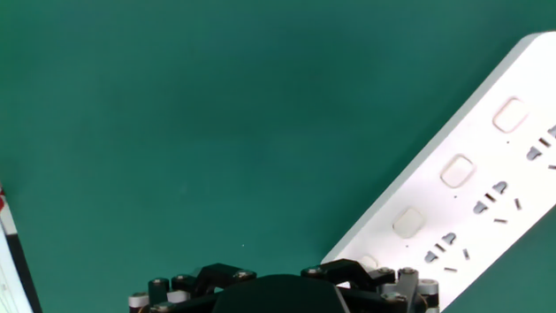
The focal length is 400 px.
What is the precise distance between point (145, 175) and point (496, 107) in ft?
0.772

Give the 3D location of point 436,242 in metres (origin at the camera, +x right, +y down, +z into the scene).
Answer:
(0.097, 0.053, 0.243)

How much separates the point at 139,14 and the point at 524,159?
0.257m

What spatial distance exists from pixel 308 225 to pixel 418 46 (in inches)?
5.43

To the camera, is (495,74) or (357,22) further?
(357,22)

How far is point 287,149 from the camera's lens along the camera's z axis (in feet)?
0.898

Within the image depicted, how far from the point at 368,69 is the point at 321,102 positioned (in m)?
0.036

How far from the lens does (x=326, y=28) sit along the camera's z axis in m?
0.254

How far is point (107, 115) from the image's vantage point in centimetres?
29.3

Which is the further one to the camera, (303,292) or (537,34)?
(537,34)

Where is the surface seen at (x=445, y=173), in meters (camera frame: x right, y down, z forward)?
(0.098, 0.010, 0.233)

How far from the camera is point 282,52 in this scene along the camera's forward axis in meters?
0.262

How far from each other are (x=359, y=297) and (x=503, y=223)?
0.147m

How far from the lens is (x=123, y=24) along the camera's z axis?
0.278 m

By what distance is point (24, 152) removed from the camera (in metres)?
0.311

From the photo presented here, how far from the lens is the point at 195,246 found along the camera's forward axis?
30.2cm

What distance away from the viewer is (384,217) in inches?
9.67

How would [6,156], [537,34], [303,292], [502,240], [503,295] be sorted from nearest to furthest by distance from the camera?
1. [303,292]
2. [537,34]
3. [502,240]
4. [503,295]
5. [6,156]

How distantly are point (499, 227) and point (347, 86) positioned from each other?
0.409 ft

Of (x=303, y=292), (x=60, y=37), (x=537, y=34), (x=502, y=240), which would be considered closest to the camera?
(x=303, y=292)

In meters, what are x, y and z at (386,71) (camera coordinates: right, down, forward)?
(0.069, -0.054, 0.252)

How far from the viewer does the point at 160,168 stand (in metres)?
0.294

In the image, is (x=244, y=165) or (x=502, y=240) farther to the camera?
(x=244, y=165)
